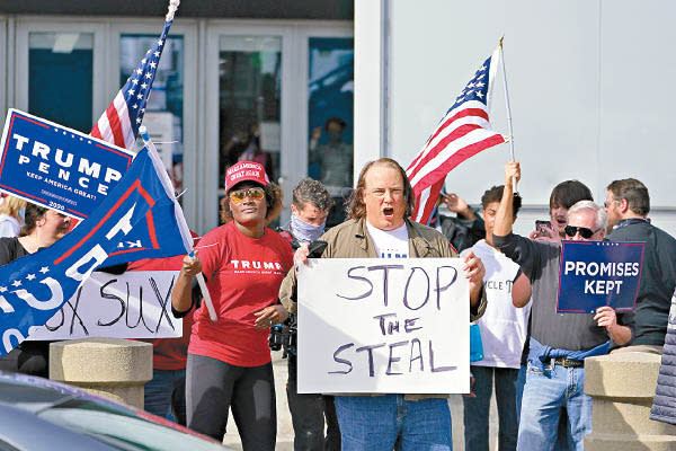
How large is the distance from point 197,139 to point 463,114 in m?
9.92

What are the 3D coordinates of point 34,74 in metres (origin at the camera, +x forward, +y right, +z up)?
(23.77, -3.19, 1.58)

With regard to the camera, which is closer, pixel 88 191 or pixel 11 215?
pixel 88 191

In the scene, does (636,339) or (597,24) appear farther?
(597,24)

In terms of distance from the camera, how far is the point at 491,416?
17.4 metres

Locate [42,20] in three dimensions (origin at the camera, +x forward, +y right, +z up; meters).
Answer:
(23.66, -3.09, 2.14)

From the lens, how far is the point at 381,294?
10.5 m

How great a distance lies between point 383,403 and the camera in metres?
10.4

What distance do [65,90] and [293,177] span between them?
2.56 meters

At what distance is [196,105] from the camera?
24.0 metres

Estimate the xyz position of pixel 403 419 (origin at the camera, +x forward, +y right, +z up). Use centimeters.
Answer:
(1033, 30, -89)

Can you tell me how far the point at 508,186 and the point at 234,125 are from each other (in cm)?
1252

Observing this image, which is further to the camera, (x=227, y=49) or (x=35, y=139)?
(x=227, y=49)

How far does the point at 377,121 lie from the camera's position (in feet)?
68.7

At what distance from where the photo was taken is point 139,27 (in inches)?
936

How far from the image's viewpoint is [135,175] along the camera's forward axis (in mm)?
11369

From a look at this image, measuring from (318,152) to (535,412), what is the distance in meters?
11.5

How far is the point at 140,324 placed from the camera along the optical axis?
13.1 metres

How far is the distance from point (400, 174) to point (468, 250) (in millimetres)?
4290

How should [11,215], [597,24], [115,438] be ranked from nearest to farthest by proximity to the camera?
[115,438], [11,215], [597,24]

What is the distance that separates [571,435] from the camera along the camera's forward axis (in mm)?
12809

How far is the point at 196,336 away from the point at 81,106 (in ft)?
39.2

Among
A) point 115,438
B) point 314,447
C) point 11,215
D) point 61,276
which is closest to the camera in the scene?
point 115,438
